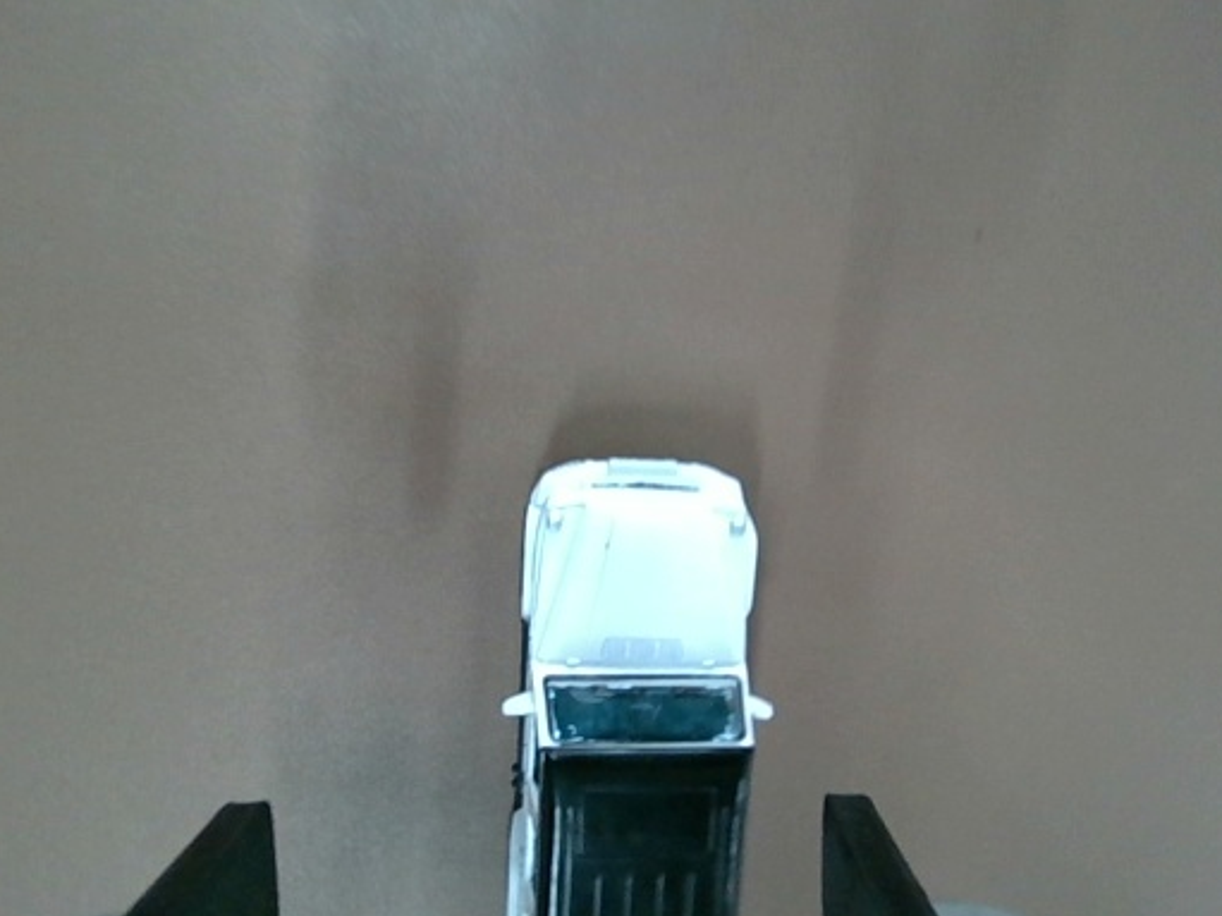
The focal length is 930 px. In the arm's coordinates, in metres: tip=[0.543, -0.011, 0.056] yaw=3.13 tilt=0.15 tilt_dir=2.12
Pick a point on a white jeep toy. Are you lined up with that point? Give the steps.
White jeep toy: pixel (639, 694)
Going straight down, the gripper lands at: (552, 761)
Error right in the picture ≈ 0.018 m
Error up in the picture ≈ 0.008 m
Picture right, in the arm's axes = (cos(yaw), sin(yaw)) = (cos(3.13), sin(3.13)) = (-1.000, 0.012)
Picture up, in the arm's axes = (-sin(yaw), cos(yaw)) = (-0.012, -1.000)
Move = error right × picture right + error up × picture up = 0.018 × (-1.000, 0.012) + 0.008 × (-0.012, -1.000) = (-0.018, -0.008) m
New position = tip + move = (0.543, -0.011) + (-0.018, -0.008) = (0.525, -0.019) m
Distance to move = √((-0.018)² + (-0.008)²) = 0.01970 m
Lined up (within 0.02 m)? 0.01970 < 0.02, so yes
